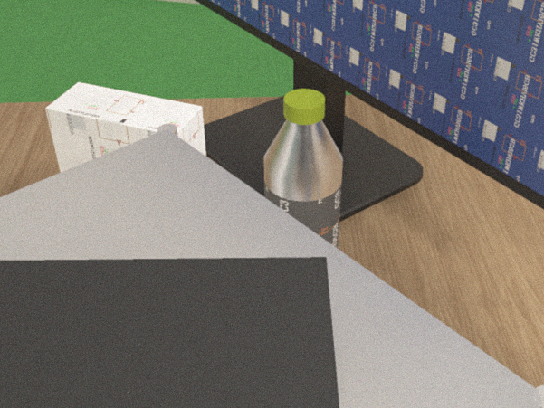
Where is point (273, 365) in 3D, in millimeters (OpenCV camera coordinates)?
(1, 59, 259)

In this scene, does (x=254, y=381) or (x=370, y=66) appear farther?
(x=370, y=66)

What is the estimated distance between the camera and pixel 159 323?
0.907 feet

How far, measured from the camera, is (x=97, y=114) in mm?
476

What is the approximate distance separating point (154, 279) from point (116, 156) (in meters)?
0.137

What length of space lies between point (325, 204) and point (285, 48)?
23.3 centimetres

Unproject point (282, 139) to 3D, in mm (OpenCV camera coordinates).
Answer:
(8, -48, 529)

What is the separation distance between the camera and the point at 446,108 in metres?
0.559

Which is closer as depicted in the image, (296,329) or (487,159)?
(296,329)

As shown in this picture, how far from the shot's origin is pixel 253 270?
30.0 cm

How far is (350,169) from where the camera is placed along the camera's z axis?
2.410 ft

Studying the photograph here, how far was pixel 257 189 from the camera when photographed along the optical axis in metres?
0.709

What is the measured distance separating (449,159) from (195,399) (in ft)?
1.880

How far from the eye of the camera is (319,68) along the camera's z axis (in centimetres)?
68.1

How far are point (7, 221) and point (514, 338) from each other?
395 mm

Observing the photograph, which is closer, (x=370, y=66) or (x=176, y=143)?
(x=176, y=143)

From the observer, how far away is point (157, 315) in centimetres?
28.0
